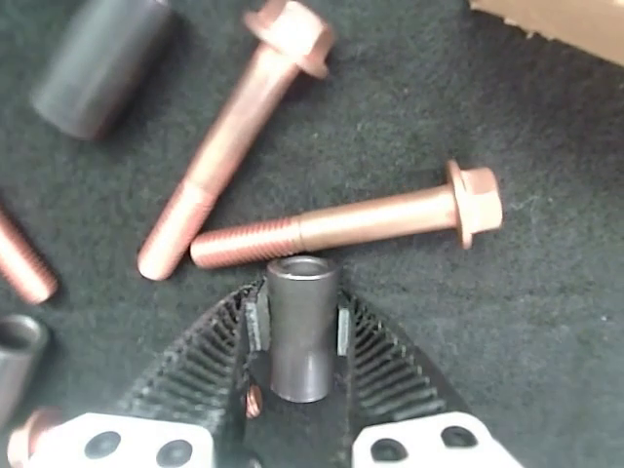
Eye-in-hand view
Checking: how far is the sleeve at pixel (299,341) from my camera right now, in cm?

around 11.2 cm

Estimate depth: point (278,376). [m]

around 0.116 m

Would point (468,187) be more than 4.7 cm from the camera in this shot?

yes

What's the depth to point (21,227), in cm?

around 12.6 cm

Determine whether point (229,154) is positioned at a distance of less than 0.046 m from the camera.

no

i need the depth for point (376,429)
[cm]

around 8.2 cm

